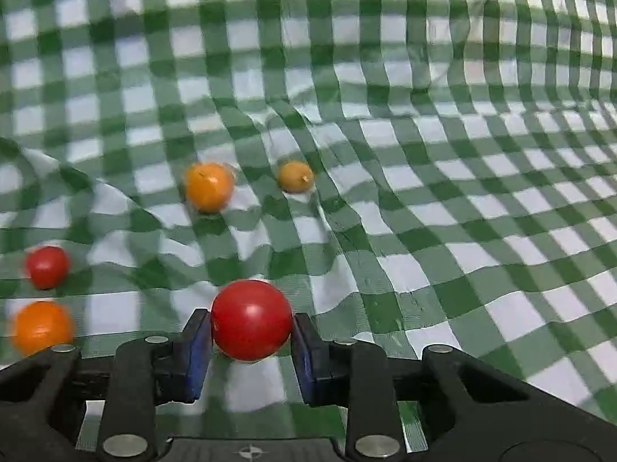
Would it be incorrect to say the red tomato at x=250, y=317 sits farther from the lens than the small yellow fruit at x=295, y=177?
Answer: yes
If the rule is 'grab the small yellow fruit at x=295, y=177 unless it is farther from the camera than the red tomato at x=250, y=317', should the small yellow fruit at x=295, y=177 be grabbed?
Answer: no
